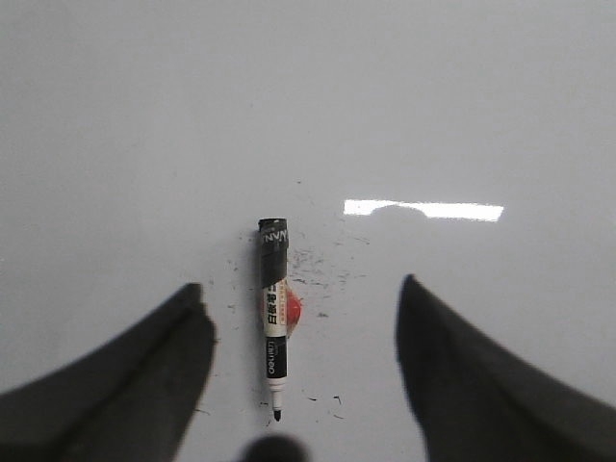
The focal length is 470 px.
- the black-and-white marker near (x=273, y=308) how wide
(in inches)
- 0.6 inches
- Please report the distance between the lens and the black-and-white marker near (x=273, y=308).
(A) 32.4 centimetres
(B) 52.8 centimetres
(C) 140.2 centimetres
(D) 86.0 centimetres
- A
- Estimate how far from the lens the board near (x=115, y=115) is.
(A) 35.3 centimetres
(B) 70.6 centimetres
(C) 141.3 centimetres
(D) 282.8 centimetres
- A
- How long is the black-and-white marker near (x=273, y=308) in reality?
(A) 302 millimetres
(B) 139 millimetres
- B
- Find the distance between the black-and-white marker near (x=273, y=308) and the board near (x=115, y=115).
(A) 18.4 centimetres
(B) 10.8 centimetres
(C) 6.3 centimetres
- A
